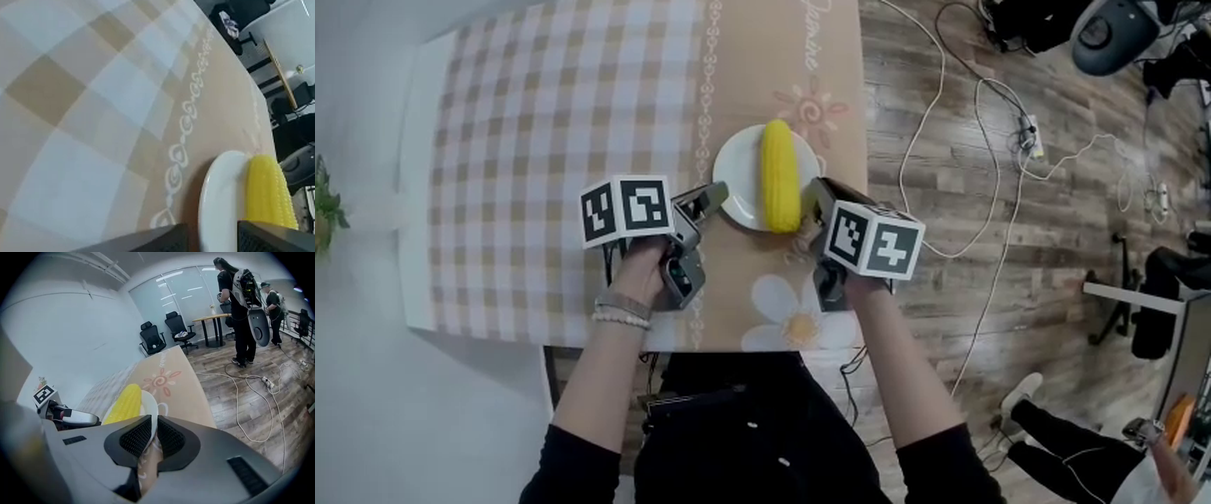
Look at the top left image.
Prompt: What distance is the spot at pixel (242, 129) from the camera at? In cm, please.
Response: 23.4 centimetres.

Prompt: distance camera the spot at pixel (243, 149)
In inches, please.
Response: 8.3 inches.

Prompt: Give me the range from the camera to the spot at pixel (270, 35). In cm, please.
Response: 195.5 centimetres.

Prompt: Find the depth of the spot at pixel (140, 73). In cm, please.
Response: 14.3 centimetres.

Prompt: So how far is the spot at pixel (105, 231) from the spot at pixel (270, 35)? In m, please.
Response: 2.726 metres.

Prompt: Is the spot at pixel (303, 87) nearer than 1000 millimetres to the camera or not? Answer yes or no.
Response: No.

